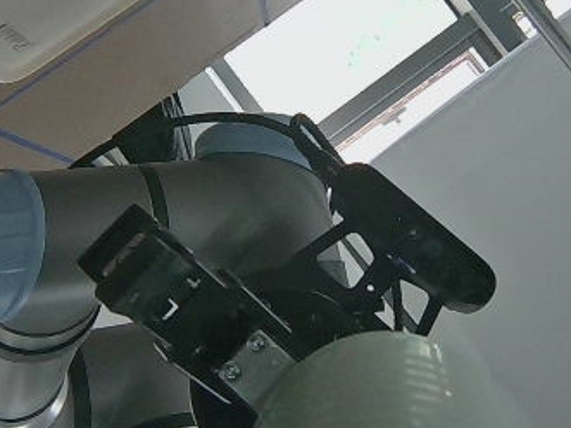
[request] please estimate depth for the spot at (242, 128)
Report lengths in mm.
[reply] 465 millimeters
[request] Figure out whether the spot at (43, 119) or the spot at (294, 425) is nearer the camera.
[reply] the spot at (294, 425)
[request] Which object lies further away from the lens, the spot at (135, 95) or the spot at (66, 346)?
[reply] the spot at (135, 95)
